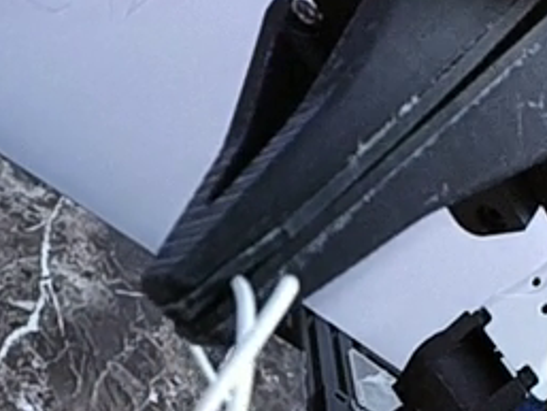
- What's the distance from my viewpoint to the surface at (190,367)?
- 47.2 cm
- From where this photo was taken, how far away is the surface at (431,367)?
- 43.3 cm
- What's the depth to the surface at (115,33)?
- 56.3 cm
- How far does the camera sit from the surface at (220,216)?
- 9.6 cm
- Can you tell how much farther the camera is from the surface at (15,352) than from the surface at (235,233)?
- 27.3 cm
- Can you tell if the surface at (73,343) is more than 30 cm away from the camera? Reply YES or NO.
- YES
- How far is the surface at (190,367) to the surface at (431,367)?
- 15.7 cm
- What's the as-the-crow-flies distance from the surface at (73,343) to the surface at (235,233)?
- 34.1 cm
